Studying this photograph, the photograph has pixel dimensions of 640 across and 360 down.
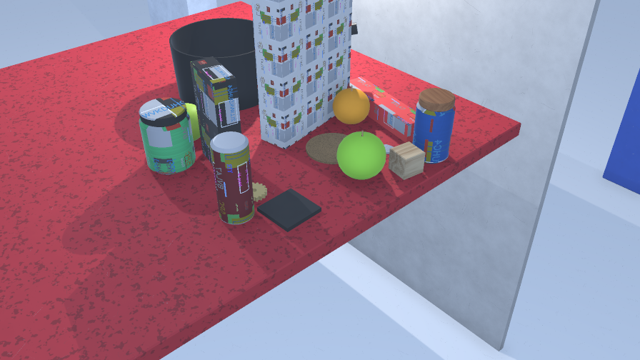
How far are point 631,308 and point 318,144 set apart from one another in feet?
4.215

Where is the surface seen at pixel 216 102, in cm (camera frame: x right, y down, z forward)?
(-15.5, -11.7, 89.2)

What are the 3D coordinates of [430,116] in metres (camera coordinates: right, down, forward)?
(0.177, -0.101, 0.951)

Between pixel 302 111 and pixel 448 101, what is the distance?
257mm

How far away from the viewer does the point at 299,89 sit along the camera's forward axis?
39.89 inches

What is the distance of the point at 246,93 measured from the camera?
1.142m

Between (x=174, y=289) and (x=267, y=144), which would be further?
(x=267, y=144)

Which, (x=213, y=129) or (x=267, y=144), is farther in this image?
(x=267, y=144)

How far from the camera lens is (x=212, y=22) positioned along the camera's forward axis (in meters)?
1.240

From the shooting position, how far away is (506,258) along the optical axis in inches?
59.14

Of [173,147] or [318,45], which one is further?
[318,45]

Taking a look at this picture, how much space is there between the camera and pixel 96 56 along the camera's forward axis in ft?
4.463

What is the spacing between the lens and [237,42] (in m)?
1.268

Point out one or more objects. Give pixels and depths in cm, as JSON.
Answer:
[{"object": "tile", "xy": [288, 209], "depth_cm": 89.7}, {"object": "box", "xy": [214, 101], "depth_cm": 88.9}, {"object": "can", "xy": [233, 177], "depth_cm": 82.4}]

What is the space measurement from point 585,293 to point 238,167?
4.709ft

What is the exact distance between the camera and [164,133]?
93.1 cm

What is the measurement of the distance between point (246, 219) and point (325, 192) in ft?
0.463

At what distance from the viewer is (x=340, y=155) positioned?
0.944 m
